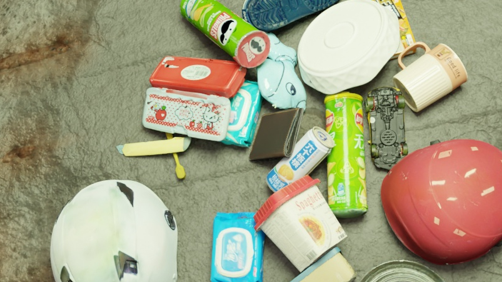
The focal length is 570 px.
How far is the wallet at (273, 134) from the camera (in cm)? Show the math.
Endpoints: (249, 159), (303, 110)
Actual size ≈ 13.3 cm
Size in pixels = √((303 - 249)² + (159 - 110)²) = 73 px
Distance from the camera = focal length × actual size / size in pixels = 570 × 13.3 / 73 = 103.8 cm
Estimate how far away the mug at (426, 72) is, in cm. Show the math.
Endpoints: (397, 88), (455, 52)
Actual size ≈ 12.4 cm
Size in pixels = √((455 - 397)² + (88 - 52)²) = 68 px
Distance from the camera = focal length × actual size / size in pixels = 570 × 12.4 / 68 = 103.9 cm
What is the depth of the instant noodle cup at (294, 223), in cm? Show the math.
Endpoints: (255, 229), (319, 180)
Actual size ≈ 13.6 cm
Size in pixels = √((319 - 255)² + (229 - 180)²) = 81 px
Distance from the camera = focal length × actual size / size in pixels = 570 × 13.6 / 81 = 95.7 cm
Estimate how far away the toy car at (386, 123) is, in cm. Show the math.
Endpoints: (378, 87), (389, 169)
Actual size ≈ 15.0 cm
Size in pixels = √((389 - 378)² + (169 - 87)²) = 83 px
Distance from the camera = focal length × actual size / size in pixels = 570 × 15.0 / 83 = 103.0 cm
